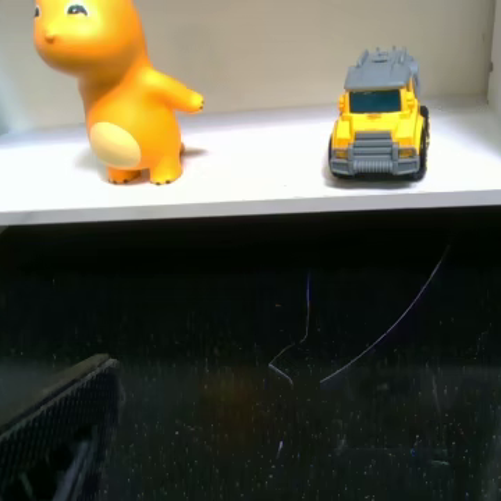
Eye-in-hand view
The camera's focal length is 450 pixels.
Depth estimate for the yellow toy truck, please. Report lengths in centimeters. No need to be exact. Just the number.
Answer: 29
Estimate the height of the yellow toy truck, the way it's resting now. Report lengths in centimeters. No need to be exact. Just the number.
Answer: 7
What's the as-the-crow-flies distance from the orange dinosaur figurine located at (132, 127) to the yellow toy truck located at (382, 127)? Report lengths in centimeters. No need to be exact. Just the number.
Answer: 17
